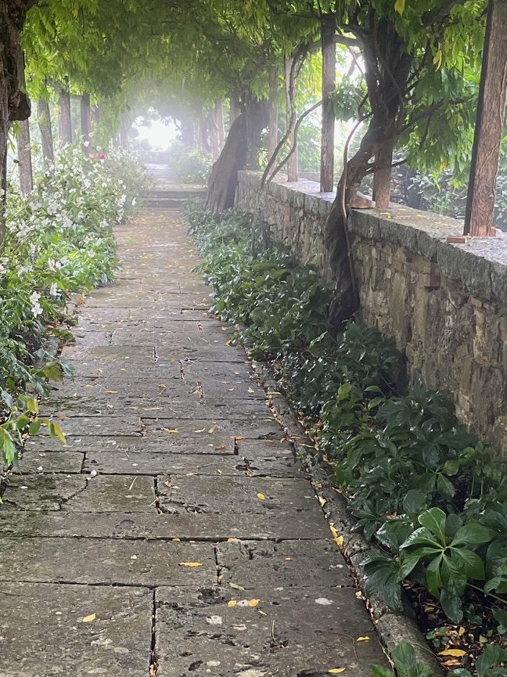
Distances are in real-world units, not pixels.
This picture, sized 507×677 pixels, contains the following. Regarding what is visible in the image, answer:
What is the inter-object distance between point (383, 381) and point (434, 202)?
981cm

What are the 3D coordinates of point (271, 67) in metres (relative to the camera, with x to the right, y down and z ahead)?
(0.20, -3.19, 11.82)

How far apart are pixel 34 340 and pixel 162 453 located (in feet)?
7.36

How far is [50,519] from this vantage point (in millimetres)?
4389

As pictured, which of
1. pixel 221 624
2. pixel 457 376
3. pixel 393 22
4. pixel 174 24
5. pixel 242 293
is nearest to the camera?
pixel 221 624

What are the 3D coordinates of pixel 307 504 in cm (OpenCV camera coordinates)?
(25, 78, 475)

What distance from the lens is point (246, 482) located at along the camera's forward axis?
503 cm

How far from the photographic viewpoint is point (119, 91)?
54.2ft

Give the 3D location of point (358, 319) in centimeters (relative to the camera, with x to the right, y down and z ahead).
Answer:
(72, -13, 698)

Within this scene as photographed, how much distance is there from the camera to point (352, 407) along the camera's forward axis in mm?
5571

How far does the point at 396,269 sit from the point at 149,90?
75.2 feet

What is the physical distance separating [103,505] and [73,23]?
452 centimetres

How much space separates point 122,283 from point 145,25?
303 cm

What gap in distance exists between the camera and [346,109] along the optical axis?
9.05 meters

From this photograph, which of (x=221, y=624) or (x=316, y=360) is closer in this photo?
(x=221, y=624)

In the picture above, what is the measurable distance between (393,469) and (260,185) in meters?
9.20

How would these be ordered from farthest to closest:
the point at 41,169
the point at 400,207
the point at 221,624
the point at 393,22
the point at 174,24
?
the point at 41,169 > the point at 174,24 > the point at 400,207 > the point at 393,22 > the point at 221,624

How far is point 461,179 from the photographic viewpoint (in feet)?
24.2

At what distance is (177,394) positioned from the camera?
6705 millimetres

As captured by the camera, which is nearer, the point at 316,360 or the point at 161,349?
the point at 316,360

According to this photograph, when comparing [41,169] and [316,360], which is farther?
[41,169]

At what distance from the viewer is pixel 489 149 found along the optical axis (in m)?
5.02

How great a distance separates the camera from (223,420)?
6.13 m
